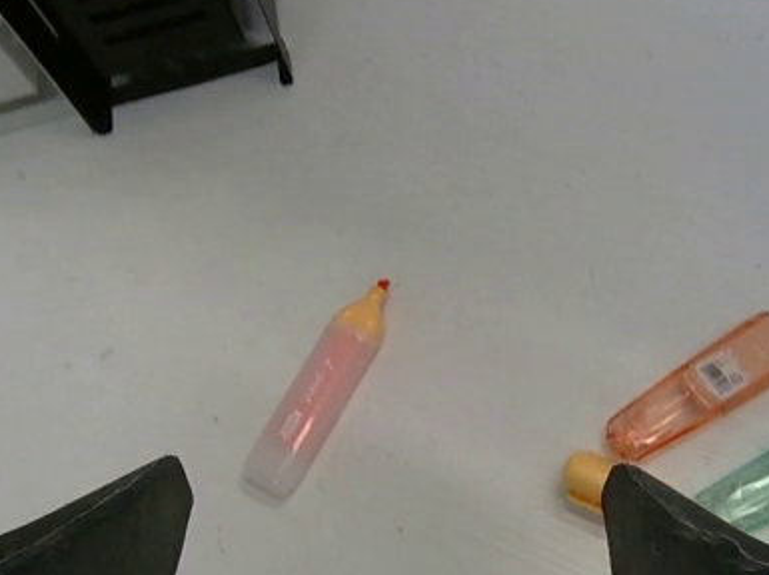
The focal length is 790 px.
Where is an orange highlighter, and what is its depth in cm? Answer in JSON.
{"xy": [766, 350], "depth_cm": 30.4}
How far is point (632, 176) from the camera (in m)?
0.355
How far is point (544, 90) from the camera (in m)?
0.380
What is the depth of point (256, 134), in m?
0.397
